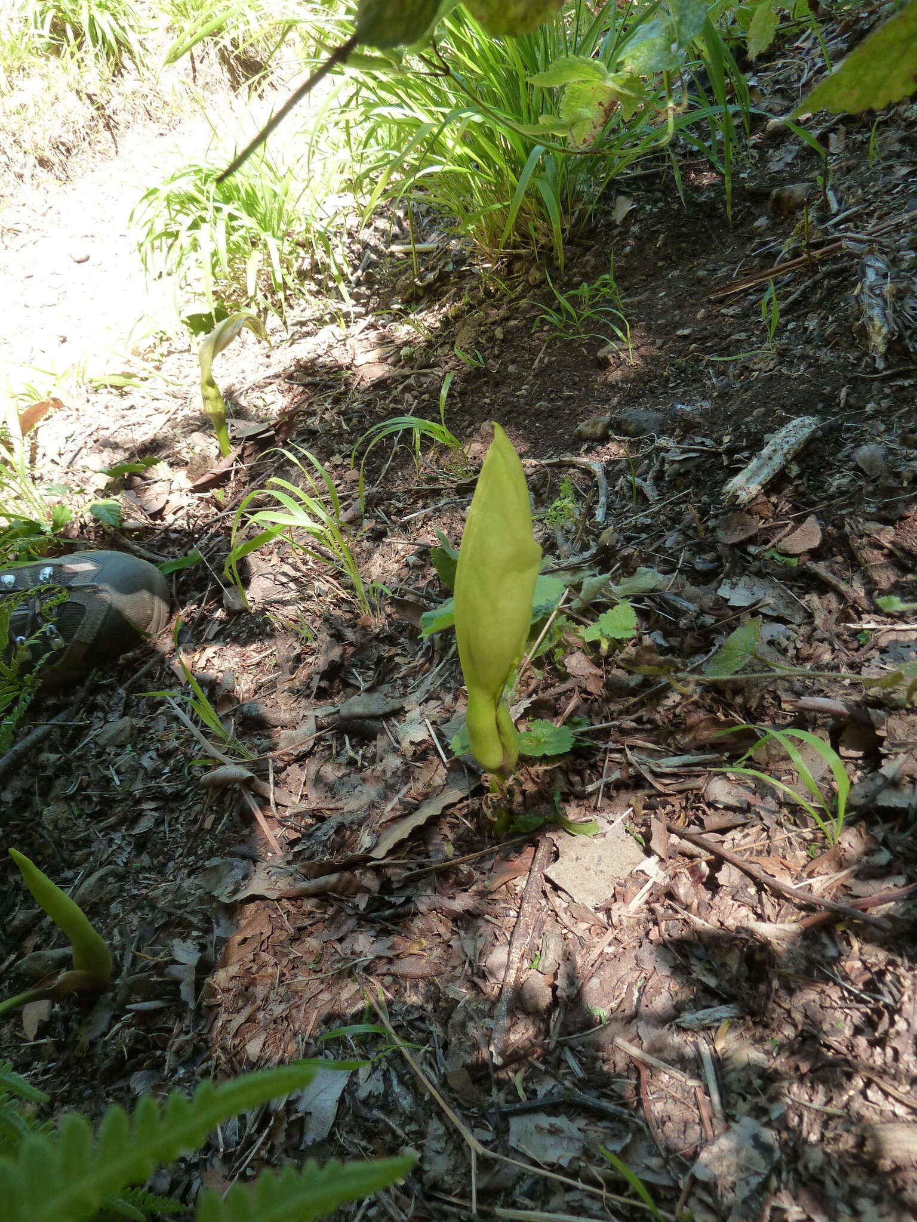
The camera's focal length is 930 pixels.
Question: Any idea how wide the dry stick at (520, 946) is?
Answer: Probably around 1.0 cm.

Question: Judging by the image, how wide do you think the fallen branch at (773, 881) is?
Answer: Around 0.6 cm across.

Question: how far away is the dry stick at (520, 946) from the camera in this shot
Answer: 55.4 cm from the camera.

